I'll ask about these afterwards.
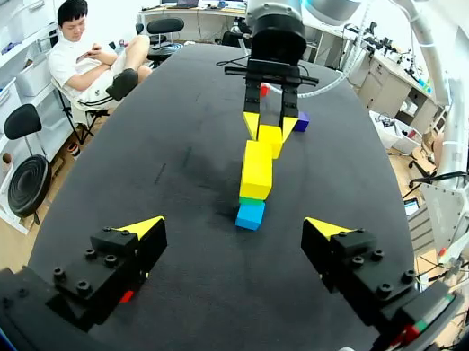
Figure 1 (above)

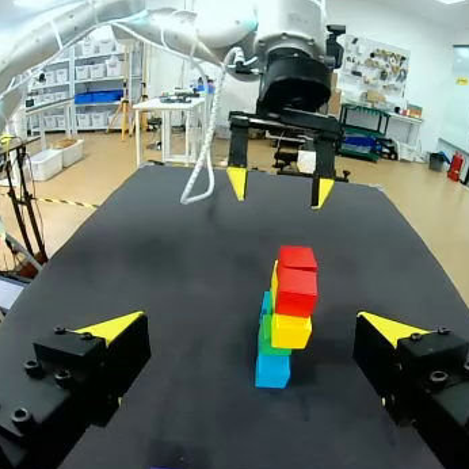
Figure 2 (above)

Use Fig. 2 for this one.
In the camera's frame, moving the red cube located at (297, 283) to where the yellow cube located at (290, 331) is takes 0 cm to the left, 4 cm down and 0 cm back.
